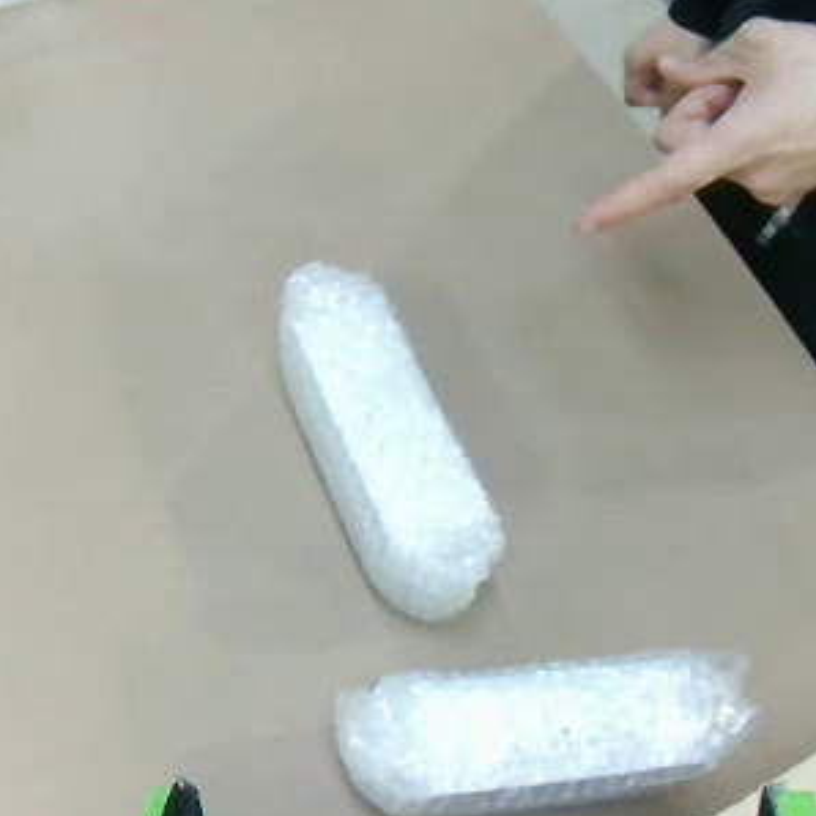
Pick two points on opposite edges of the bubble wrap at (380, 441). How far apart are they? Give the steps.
Real size ≈ 18.0 cm
Endpoints: (296, 273), (463, 608)
Size in the image = √((463 - 296)² + (608 - 273)²) = 374 px
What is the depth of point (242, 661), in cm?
47.1
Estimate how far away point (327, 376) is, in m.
0.451
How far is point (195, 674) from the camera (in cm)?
46.5
